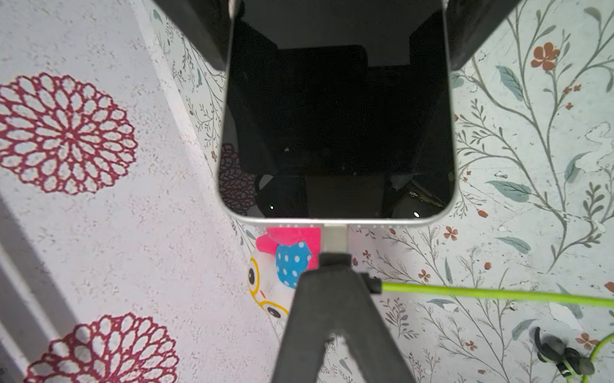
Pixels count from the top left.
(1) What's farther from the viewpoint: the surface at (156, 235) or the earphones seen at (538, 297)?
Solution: surface at (156, 235)
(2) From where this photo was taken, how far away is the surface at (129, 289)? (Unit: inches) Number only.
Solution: 20.2
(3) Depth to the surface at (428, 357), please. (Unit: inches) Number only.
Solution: 13.2
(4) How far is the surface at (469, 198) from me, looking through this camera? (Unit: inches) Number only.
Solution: 9.3
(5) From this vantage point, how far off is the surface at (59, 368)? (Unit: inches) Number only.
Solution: 17.7
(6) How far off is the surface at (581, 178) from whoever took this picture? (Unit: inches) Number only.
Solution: 7.0
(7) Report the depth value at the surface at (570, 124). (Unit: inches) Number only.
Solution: 6.8
